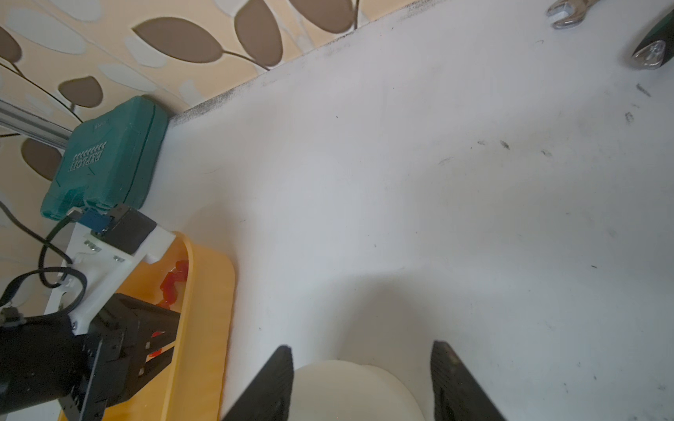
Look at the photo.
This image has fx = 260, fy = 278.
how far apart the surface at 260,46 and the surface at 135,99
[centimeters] 25.6 cm
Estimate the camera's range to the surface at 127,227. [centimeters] 25.5 cm
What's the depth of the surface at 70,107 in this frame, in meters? 0.548 m
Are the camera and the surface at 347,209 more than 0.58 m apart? No
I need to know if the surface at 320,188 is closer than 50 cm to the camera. Yes
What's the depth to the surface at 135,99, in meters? 0.496 m
